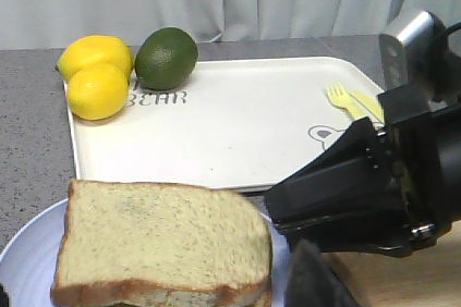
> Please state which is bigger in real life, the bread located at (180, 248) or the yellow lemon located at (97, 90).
The bread
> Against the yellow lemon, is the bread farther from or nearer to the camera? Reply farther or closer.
Closer
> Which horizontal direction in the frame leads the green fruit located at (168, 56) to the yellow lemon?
Left
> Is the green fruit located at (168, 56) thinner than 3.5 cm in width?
No
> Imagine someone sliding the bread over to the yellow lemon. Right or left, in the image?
Left
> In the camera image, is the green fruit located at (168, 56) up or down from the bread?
Up
